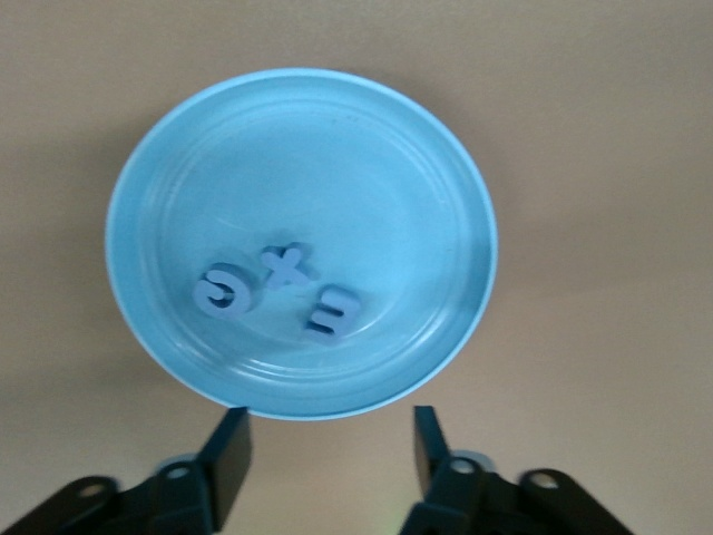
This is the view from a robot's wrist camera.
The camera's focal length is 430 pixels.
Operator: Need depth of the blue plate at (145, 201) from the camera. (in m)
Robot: ~0.207m
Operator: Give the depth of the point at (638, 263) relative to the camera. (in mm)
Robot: ~260mm
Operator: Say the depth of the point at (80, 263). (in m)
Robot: ~0.233m
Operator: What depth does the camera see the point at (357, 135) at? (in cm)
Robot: ~20.8cm
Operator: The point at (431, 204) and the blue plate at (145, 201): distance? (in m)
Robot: ~0.142m
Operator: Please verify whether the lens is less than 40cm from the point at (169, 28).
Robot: yes
